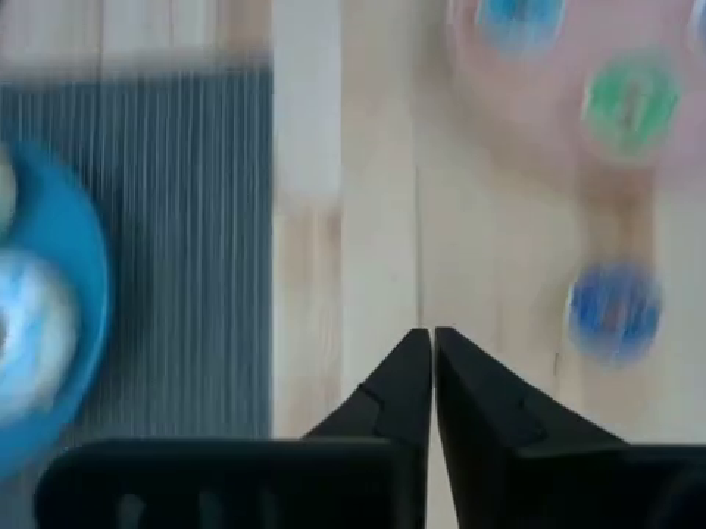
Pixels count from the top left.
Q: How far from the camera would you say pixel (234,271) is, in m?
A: approximately 0.285 m
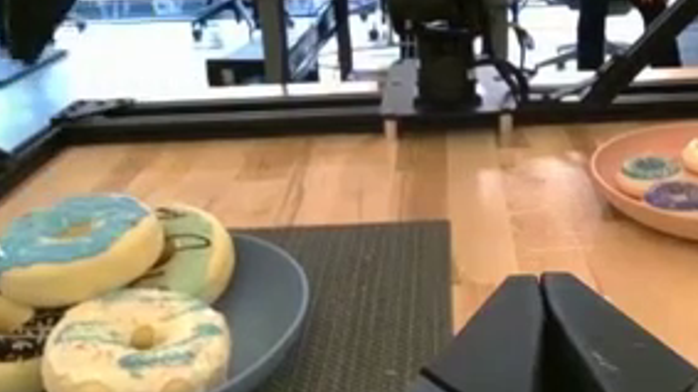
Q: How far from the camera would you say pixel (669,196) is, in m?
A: approximately 0.525 m
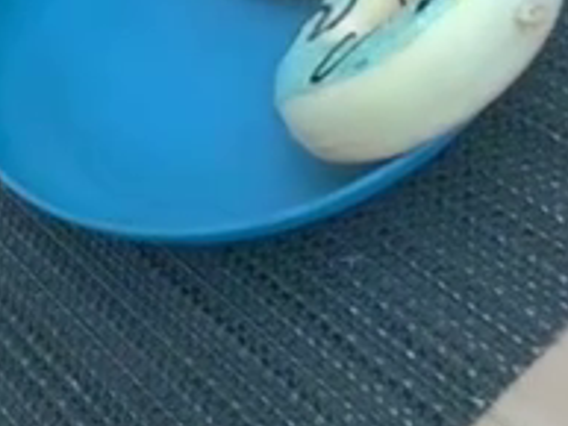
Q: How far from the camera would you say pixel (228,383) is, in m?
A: approximately 0.276 m
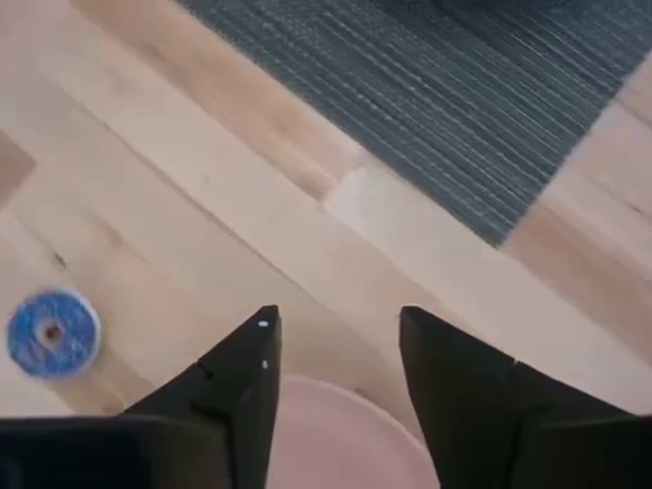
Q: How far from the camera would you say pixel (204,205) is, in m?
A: approximately 0.254 m
